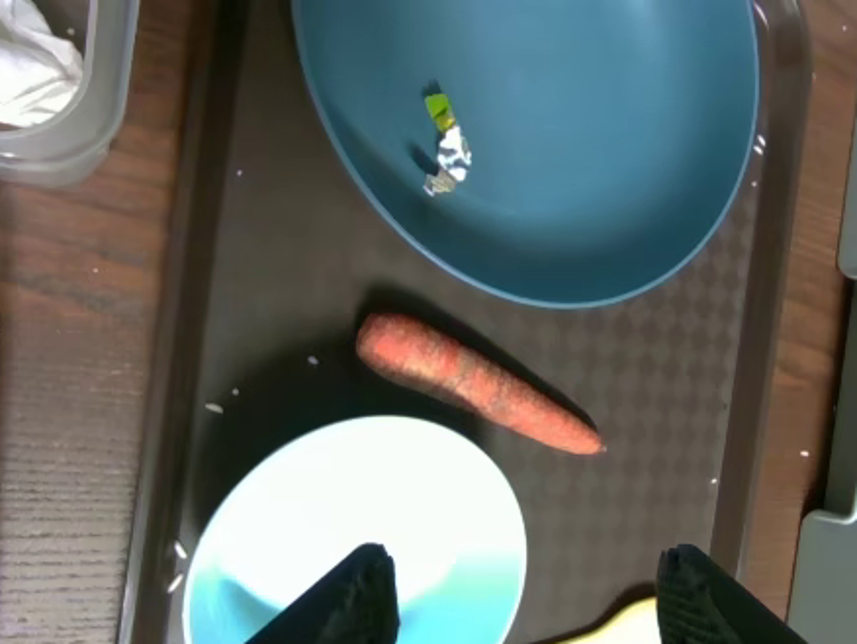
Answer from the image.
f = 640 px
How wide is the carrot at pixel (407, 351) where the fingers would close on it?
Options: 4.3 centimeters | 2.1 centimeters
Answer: 2.1 centimeters
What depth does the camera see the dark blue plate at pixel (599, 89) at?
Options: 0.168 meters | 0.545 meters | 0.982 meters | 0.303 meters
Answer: 0.303 meters
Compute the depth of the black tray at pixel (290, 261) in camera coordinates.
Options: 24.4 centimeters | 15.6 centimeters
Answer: 24.4 centimeters
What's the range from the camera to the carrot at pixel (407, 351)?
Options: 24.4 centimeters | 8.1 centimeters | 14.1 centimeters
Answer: 24.4 centimeters
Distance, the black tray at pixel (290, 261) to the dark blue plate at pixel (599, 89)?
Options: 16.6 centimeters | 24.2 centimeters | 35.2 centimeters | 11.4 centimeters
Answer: 16.6 centimeters
